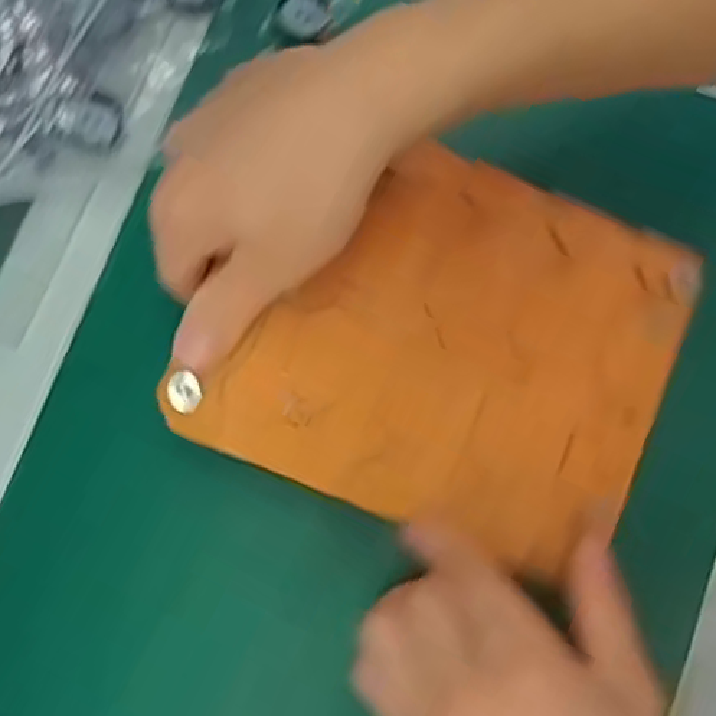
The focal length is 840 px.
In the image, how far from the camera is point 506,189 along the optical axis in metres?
0.356

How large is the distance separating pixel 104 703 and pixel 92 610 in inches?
1.80

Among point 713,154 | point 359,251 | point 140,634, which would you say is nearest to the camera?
point 359,251

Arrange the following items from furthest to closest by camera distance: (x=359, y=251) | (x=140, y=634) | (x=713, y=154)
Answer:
(x=140, y=634) > (x=713, y=154) > (x=359, y=251)

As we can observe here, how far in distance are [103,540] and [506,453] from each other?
22.7 cm

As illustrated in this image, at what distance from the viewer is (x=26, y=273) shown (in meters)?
0.371

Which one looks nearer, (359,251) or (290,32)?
(359,251)

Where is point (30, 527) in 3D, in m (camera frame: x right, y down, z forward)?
(-0.166, 0.086, 0.427)

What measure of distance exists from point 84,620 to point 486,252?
27.1 cm

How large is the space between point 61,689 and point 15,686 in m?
0.021

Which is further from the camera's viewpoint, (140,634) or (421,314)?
(140,634)

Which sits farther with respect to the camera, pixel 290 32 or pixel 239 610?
pixel 239 610

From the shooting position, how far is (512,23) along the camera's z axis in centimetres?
26.3

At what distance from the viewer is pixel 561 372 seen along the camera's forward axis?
351 millimetres

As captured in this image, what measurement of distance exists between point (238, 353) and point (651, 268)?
0.179m

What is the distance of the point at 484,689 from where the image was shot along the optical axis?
0.270 meters

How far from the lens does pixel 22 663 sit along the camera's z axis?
404 millimetres

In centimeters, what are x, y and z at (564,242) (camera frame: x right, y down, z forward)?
(8.7, -4.9, 35.9)

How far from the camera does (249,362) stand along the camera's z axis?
0.328m

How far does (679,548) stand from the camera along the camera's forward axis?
1.245 feet

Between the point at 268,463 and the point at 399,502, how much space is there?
54 millimetres

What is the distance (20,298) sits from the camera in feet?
1.221

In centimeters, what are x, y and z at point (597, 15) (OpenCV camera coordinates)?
(7.4, -10.6, 26.4)
